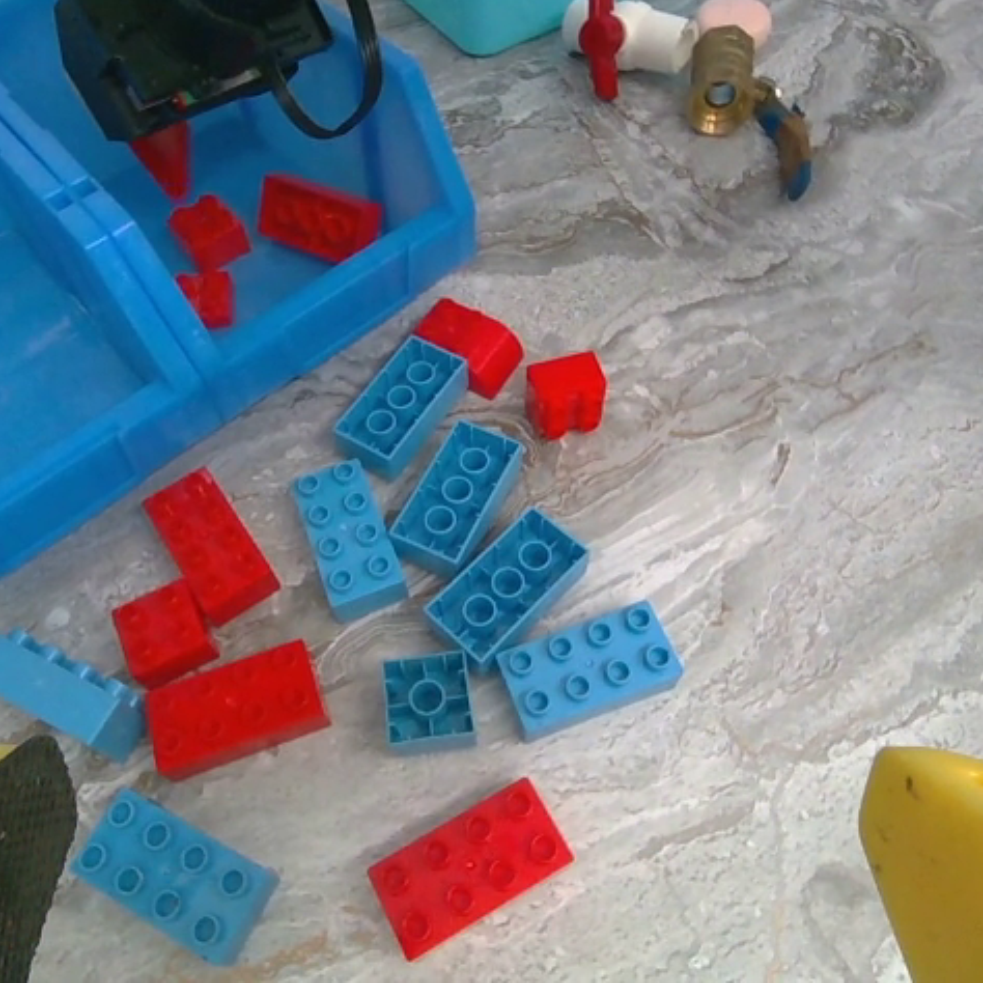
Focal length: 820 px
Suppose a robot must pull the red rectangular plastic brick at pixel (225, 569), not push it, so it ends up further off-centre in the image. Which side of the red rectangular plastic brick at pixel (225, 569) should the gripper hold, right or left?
left

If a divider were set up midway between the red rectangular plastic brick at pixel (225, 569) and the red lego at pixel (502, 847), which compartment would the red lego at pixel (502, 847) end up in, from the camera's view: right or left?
right

